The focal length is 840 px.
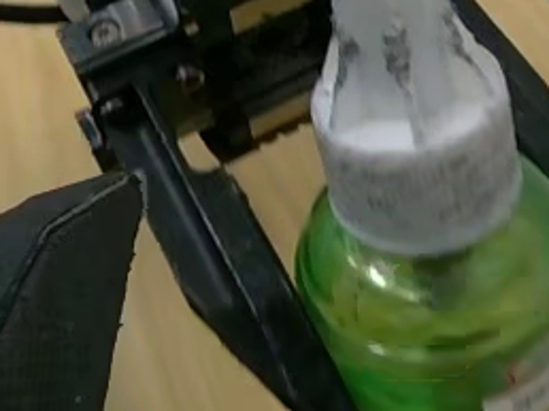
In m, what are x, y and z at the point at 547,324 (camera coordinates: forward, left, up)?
(0.119, -0.040, -0.017)

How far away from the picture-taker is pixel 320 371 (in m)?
0.130

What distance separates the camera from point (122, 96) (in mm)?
155

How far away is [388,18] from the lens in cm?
9.4

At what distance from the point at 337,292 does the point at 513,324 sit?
1.02 inches

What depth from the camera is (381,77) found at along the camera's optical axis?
10.0 cm

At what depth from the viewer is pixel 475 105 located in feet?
0.337

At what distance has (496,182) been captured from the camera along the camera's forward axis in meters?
0.110

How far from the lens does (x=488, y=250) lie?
4.59 inches

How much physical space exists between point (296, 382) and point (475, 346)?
2.8 centimetres

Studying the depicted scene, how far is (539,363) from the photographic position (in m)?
0.122

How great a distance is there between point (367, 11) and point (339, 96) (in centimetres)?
1.4

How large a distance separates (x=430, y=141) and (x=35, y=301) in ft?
0.166

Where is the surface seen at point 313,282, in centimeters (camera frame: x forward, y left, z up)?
(12.8, -0.6, -1.2)

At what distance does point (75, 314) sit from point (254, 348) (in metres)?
0.052

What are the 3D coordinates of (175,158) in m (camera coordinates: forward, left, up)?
(0.148, 0.017, 0.008)

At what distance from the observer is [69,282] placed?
0.083 meters
